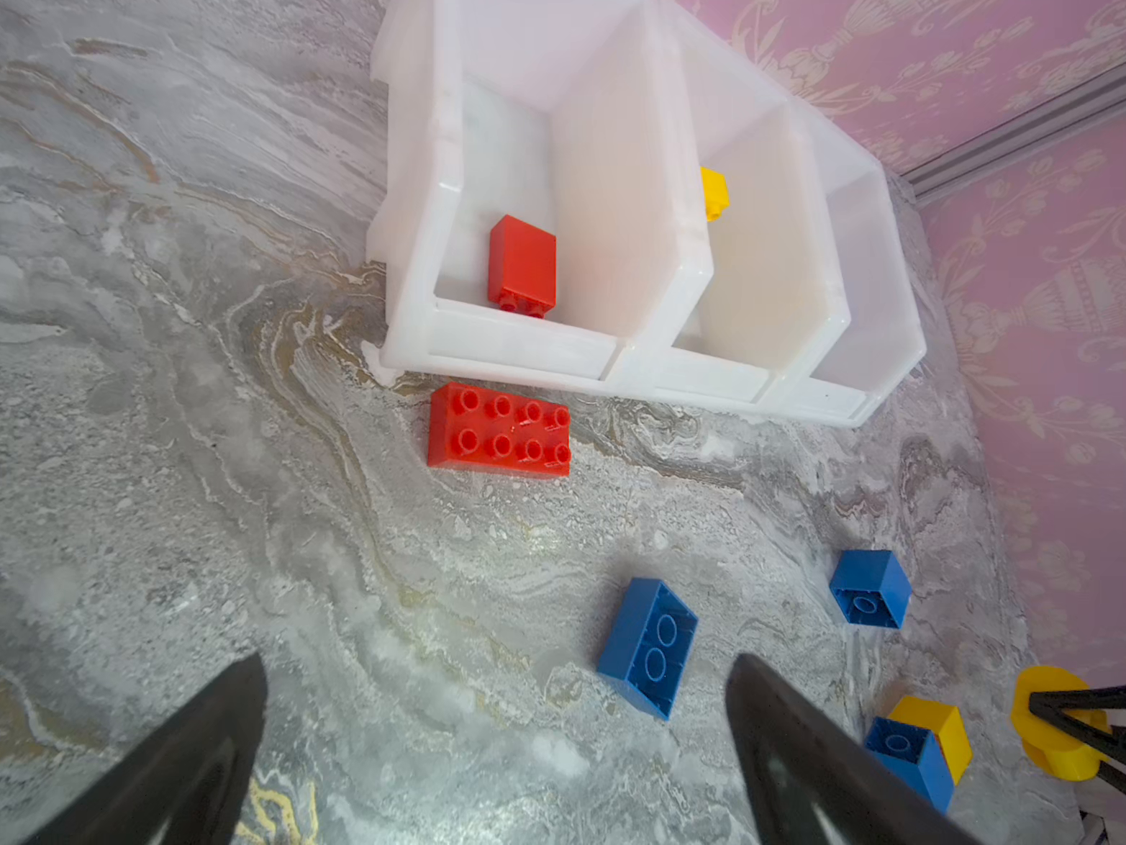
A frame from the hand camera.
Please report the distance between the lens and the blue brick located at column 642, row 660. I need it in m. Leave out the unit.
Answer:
0.221
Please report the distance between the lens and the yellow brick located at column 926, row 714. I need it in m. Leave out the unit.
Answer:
0.345
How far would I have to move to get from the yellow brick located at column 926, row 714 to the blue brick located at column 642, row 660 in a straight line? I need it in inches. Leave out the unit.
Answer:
11.3
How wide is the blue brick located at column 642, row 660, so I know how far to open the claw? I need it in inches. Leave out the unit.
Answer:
1.5
